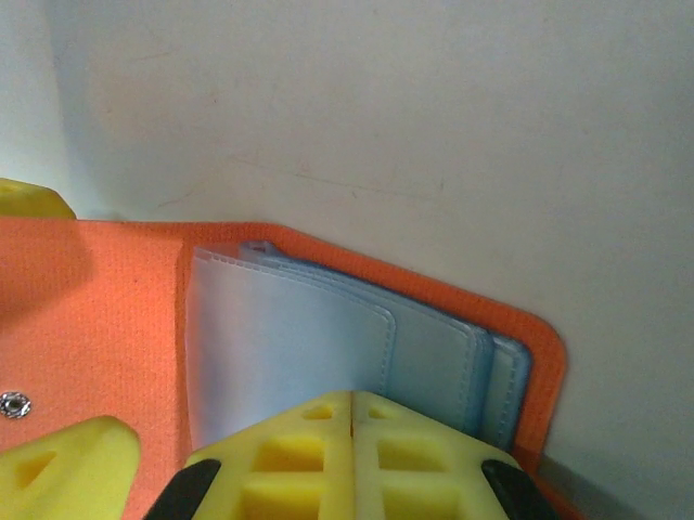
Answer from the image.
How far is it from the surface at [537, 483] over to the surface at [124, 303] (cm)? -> 11.2
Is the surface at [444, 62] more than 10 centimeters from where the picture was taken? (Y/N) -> N.
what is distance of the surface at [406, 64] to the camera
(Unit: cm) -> 7.5
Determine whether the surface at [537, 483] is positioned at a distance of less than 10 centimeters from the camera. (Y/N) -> Y.
